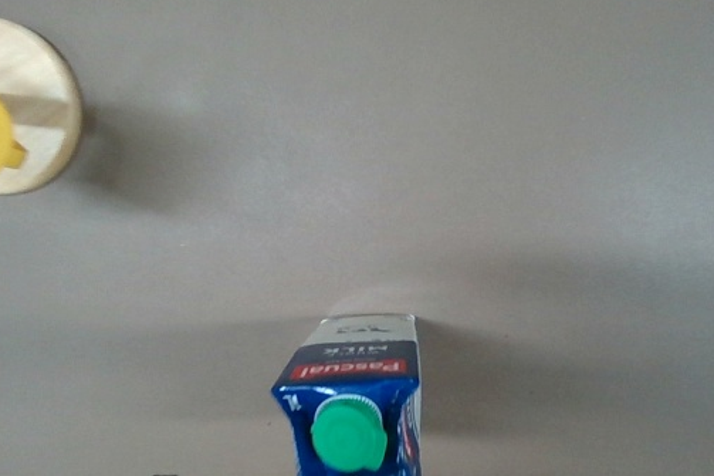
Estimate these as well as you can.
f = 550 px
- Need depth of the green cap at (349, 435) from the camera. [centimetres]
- 24.6 centimetres
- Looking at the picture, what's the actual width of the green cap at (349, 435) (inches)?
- 1.3 inches
